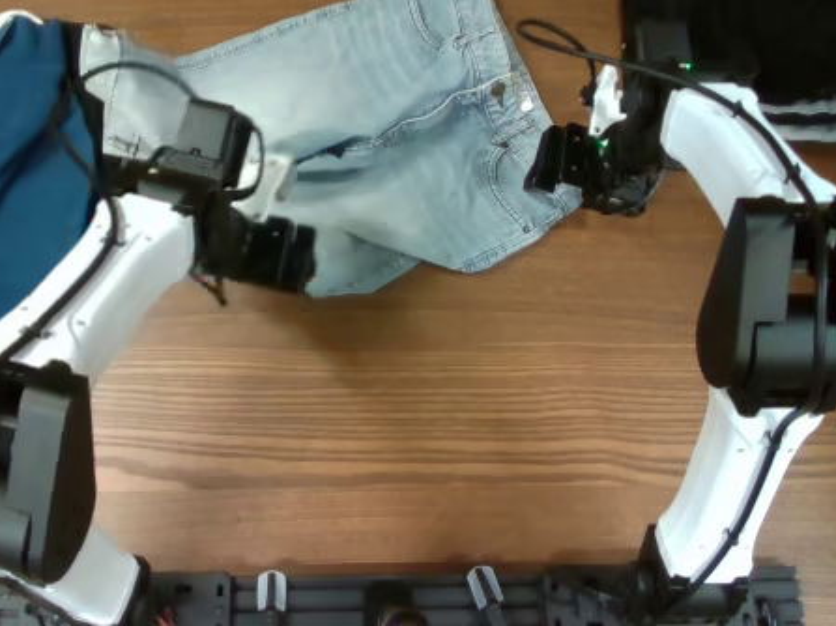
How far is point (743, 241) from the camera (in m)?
0.52
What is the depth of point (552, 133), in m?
0.88
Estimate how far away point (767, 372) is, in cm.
53.3
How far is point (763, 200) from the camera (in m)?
0.53
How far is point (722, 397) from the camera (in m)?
0.57
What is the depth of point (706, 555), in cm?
65.2
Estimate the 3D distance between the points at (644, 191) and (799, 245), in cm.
33.3
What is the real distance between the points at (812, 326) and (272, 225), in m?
0.45
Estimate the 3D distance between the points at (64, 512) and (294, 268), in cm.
37.3
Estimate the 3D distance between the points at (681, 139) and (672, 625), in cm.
41.2
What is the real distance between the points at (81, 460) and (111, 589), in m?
0.23
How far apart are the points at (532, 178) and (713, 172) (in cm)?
33.2
